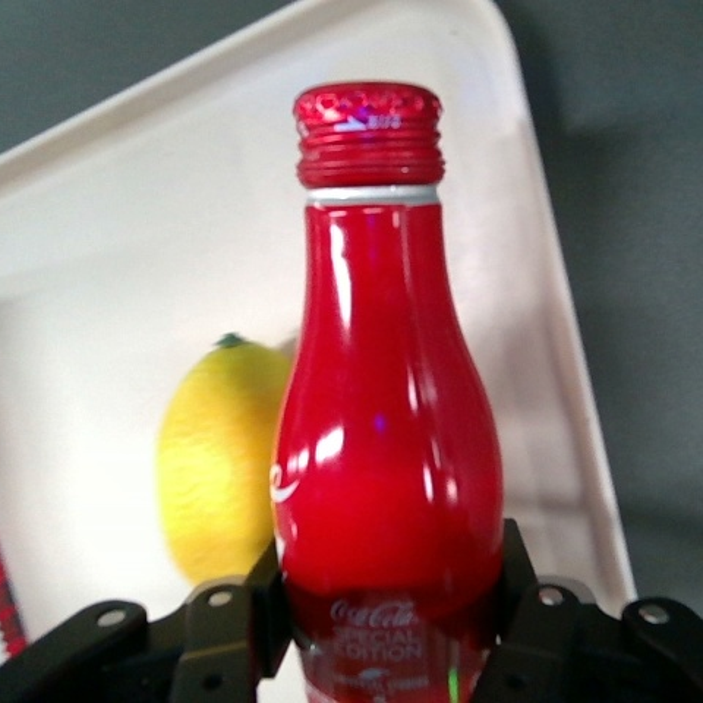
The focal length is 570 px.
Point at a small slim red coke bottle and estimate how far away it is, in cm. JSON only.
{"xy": [387, 482], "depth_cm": 10.0}
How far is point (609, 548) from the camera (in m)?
0.174
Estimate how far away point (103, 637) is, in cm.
9.7
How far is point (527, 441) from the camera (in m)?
0.176
